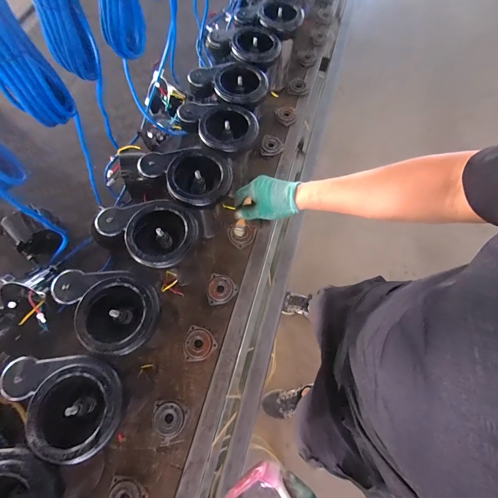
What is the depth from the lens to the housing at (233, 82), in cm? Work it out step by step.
Edge pixels: (187, 77), (269, 88)
Actual size across the line of sight ~ 18.4 cm
Size in the image = sqrt((269 - 187)**2 + (88 - 77)**2) = 83 px
Focal length ~ 270 px
Distance from the camera = focal length * actual size / size in the image = 270 * 18.4 / 83 = 59.9 cm
